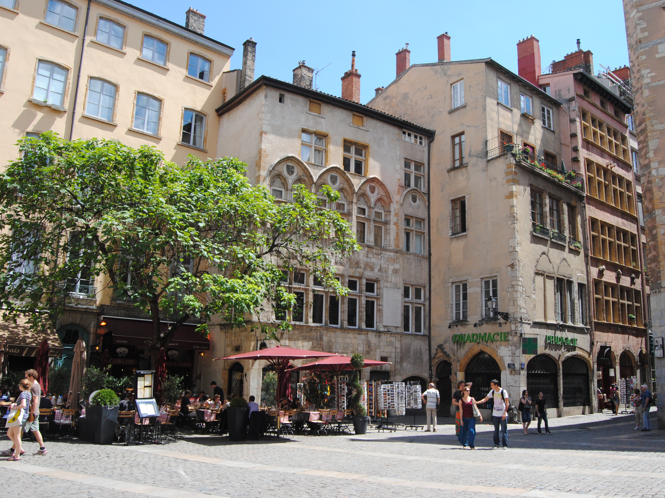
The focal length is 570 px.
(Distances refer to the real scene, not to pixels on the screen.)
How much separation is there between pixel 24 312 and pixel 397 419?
13.8m

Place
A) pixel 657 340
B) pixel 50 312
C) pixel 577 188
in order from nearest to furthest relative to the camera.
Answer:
pixel 50 312
pixel 657 340
pixel 577 188

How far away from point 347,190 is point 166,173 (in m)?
9.98

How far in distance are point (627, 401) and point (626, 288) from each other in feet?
19.7

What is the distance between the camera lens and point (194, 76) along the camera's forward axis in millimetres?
26308

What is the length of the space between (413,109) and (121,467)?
24372 millimetres

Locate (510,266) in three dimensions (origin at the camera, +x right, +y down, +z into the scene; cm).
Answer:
(747, 72, 2374)

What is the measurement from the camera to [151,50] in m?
25.2

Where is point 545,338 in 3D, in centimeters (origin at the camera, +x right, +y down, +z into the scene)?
(905, 380, 2407)

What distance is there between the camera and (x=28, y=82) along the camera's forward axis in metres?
21.6

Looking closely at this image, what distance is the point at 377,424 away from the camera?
2012 cm

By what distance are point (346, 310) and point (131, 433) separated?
11919 millimetres

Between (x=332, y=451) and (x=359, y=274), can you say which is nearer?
(x=332, y=451)

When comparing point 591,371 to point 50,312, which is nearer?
point 50,312

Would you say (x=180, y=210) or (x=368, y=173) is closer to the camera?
(x=180, y=210)

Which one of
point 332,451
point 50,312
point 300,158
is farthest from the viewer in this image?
point 300,158

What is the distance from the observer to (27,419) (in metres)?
11.1

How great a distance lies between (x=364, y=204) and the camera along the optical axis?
2550cm

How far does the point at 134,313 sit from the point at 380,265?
1049 cm

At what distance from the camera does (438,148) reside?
92.5ft

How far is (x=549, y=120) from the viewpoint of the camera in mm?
30167

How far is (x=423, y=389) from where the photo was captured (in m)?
26.4

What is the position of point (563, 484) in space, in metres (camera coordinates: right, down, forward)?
(3.47, 3.54, 8.48)
